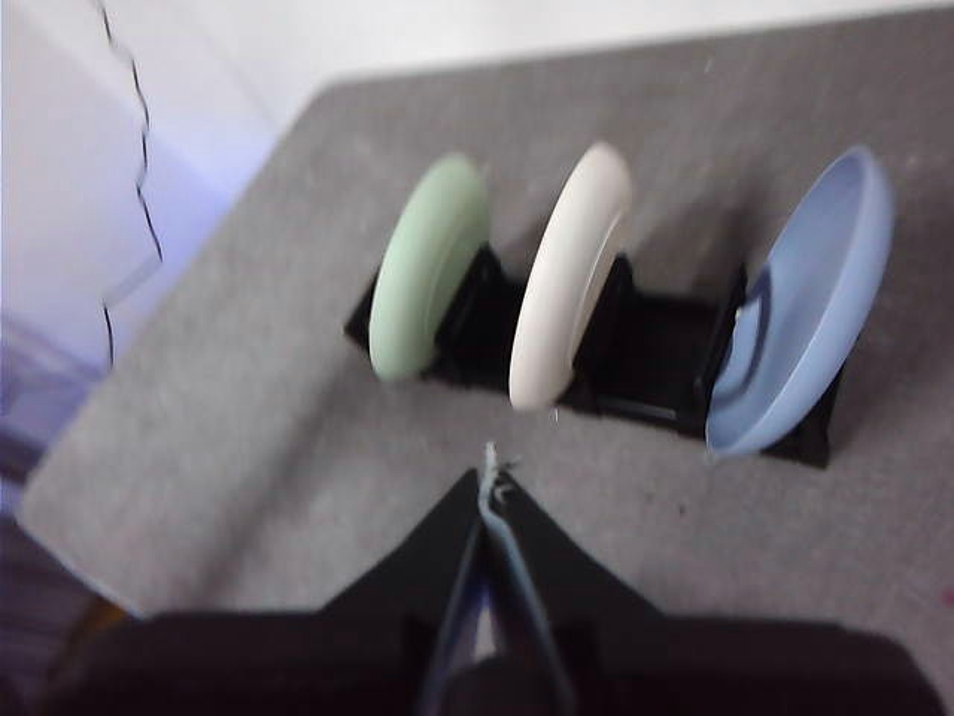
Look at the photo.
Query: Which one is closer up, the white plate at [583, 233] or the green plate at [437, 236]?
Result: white plate
